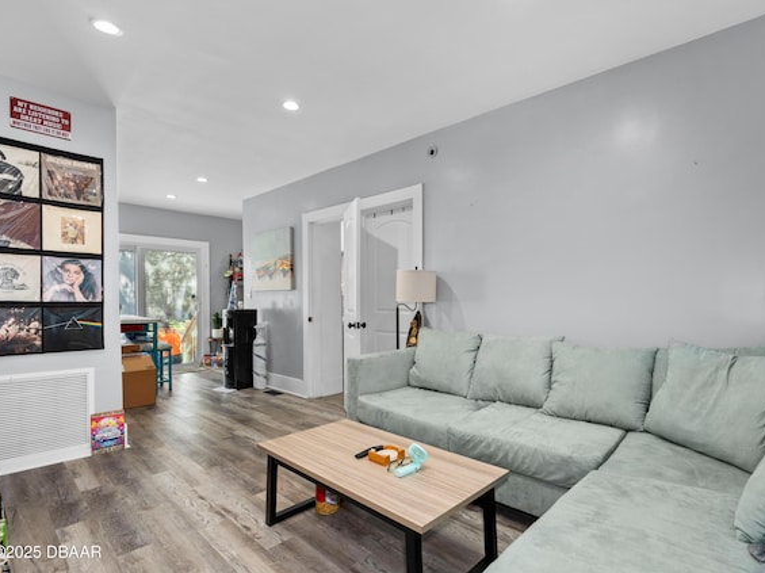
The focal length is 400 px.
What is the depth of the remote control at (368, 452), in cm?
186.7
